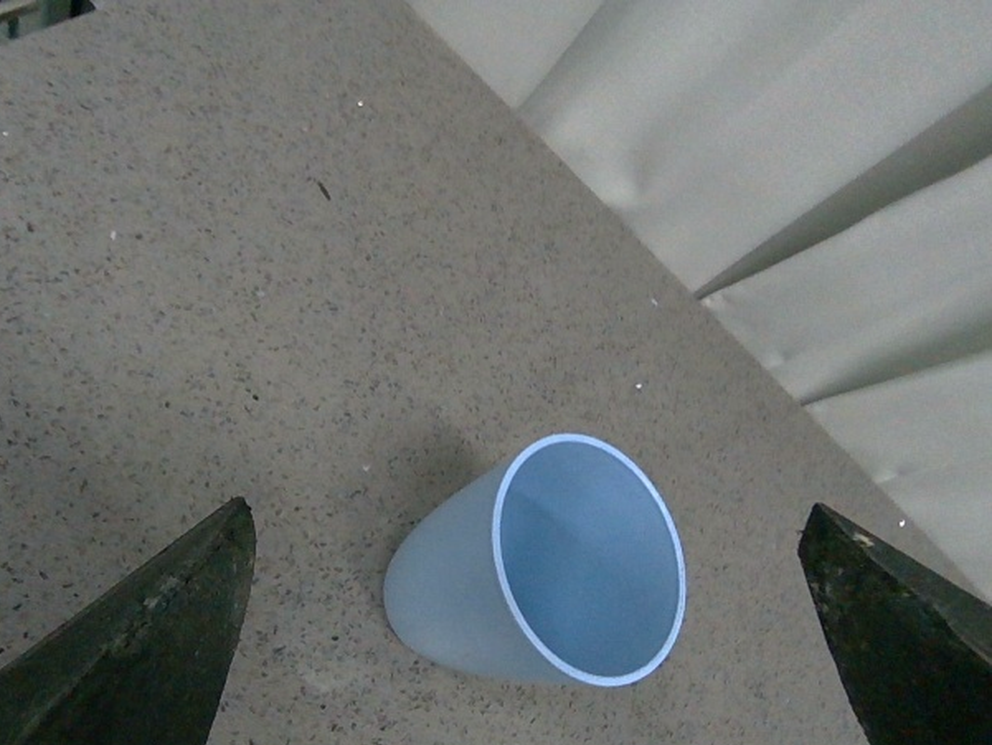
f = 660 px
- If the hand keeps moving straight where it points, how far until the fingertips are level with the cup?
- about 119 millimetres
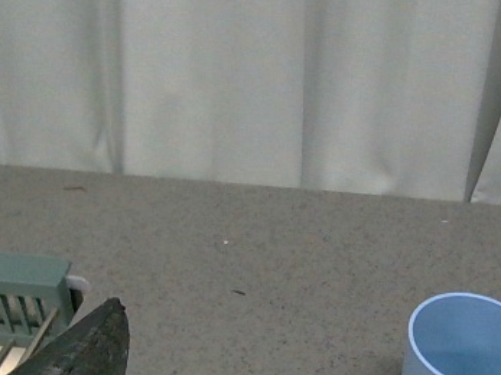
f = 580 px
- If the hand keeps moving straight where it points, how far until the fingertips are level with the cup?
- about 202 millimetres
